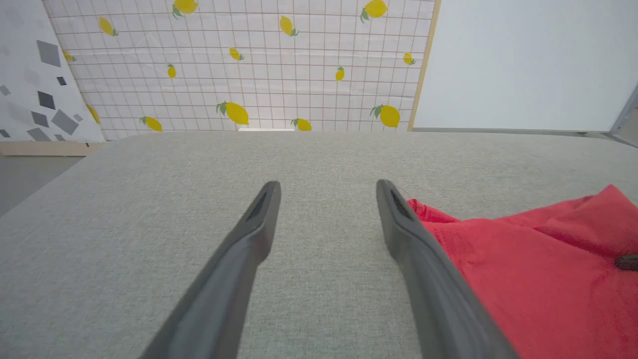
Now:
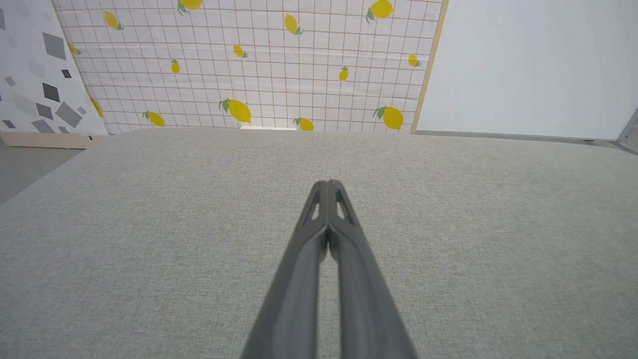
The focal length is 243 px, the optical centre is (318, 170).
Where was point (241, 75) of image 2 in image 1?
[238, 77]
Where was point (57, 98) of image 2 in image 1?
[52, 106]
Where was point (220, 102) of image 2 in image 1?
[217, 106]
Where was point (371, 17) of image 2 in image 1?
[365, 17]
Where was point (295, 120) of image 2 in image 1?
[292, 121]
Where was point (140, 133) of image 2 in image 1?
[142, 138]
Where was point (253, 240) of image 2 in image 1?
hidden
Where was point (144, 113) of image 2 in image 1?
[141, 119]
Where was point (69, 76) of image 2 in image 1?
[64, 83]
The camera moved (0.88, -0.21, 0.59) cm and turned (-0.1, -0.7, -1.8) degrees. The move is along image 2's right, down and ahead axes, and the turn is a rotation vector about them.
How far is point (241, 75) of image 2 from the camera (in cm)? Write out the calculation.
Match in image 1: (238, 77)
Lens distortion: small
Corrected for the turn = (238, 77) rotated by (0.1, 0.7, 1.8) degrees = (244, 74)
Parallax in x = 244 − 241 = 3 px, too small to triangulate
Estimated depth ≈ 85.7 cm
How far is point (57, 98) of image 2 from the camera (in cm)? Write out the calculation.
Match in image 1: (52, 106)
Lens distortion: too large to triangulate
Estimated depth ≈ 91.5 cm
